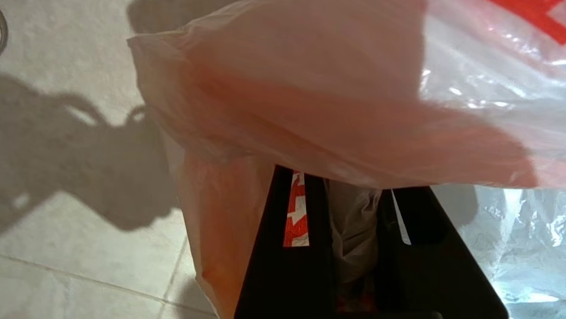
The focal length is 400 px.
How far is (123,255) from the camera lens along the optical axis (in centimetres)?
37.9

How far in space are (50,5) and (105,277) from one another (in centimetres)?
24.2

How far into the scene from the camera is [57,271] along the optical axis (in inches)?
14.89

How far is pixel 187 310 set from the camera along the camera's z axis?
0.395 m

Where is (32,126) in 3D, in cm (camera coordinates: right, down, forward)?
(-21.4, -2.8, 34.9)

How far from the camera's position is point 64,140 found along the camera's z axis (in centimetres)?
35.4

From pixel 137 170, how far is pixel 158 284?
0.112m

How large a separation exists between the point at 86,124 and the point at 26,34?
8.6 centimetres

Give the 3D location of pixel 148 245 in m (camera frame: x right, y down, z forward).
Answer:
(-0.125, 0.079, 0.379)

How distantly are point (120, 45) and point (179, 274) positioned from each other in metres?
0.213

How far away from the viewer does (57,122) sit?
0.350 meters

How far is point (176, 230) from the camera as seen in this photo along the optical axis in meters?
0.378

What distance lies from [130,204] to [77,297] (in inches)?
4.09

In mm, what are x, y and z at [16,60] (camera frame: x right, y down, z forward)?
(-221, -83, 337)

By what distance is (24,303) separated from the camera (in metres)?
0.382

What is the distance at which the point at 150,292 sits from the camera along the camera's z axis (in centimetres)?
38.9

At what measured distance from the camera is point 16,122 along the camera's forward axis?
0.348m

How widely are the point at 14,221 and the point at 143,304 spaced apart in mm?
136
